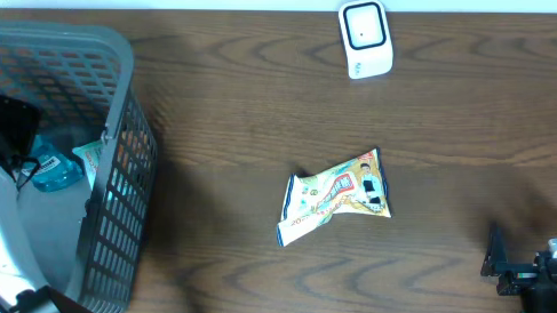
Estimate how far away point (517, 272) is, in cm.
69.5
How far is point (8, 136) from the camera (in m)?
0.658
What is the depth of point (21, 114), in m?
0.699
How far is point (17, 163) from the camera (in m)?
0.690
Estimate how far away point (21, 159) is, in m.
0.691
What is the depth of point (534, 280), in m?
0.692
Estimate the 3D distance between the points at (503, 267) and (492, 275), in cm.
3.6
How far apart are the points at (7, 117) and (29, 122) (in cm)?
2.5
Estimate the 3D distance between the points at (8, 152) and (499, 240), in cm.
61.8
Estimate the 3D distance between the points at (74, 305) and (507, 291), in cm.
54.9
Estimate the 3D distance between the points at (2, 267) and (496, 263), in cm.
56.4
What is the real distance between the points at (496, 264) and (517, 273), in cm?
2.9
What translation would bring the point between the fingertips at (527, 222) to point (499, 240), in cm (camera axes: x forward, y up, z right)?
-3.4, -2.4, -5.3
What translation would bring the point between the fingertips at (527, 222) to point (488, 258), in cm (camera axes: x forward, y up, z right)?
-0.6, -5.3, -5.9
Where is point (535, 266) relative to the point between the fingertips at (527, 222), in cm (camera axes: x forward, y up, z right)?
-6.4, -5.6, -1.3
